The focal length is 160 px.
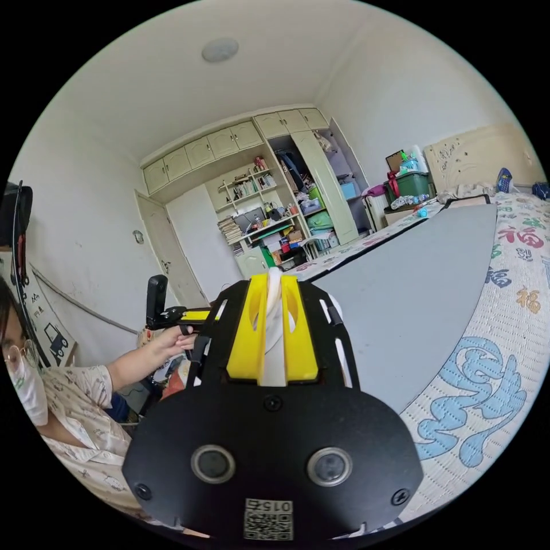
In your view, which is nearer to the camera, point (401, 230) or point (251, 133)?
point (401, 230)

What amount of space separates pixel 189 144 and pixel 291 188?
7.925 feet

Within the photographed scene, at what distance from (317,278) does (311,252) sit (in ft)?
8.023

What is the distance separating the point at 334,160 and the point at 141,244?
431.1 centimetres

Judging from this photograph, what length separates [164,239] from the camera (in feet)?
9.100

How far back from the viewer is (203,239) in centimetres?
358.0

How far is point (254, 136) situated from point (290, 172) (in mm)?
1126

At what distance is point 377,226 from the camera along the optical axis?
249.2 centimetres

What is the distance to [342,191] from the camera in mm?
3011

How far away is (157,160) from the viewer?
2.363m

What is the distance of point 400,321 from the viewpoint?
24.5 cm

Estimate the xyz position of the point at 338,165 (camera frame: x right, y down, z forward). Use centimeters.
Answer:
(151.6, -269.0, 313.2)

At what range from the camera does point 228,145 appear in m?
2.573

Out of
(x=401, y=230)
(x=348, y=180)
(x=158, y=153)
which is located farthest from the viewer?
(x=348, y=180)

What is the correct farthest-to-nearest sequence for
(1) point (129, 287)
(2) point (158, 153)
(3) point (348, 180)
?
(3) point (348, 180), (2) point (158, 153), (1) point (129, 287)

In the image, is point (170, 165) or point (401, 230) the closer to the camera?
point (401, 230)

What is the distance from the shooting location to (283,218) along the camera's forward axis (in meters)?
3.091

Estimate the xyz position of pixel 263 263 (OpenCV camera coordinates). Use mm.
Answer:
(-212, -276, 3082)

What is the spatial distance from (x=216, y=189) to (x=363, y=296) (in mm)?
4001

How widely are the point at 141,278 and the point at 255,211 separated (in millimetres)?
2591

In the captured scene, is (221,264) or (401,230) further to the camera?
(221,264)

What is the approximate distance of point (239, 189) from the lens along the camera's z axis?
3258mm

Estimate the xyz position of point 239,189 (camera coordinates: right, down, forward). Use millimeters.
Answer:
(-788, -1975, 3260)
